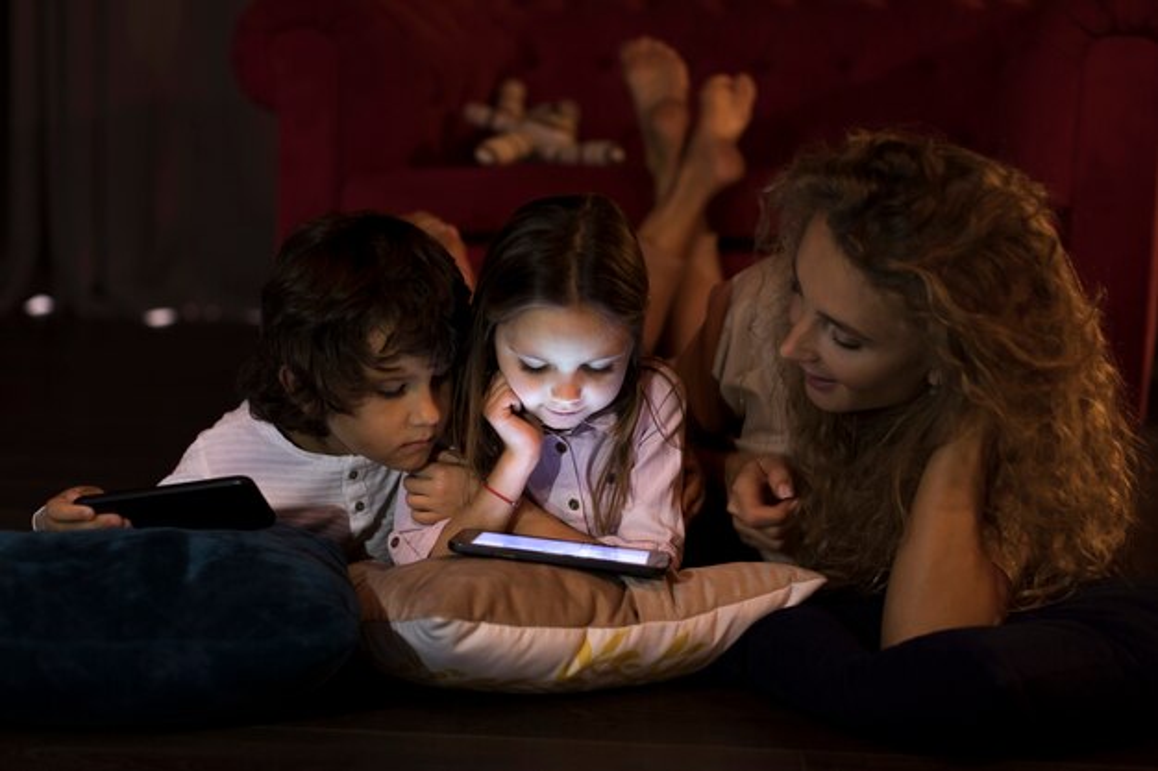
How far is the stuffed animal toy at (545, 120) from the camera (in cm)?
347.5
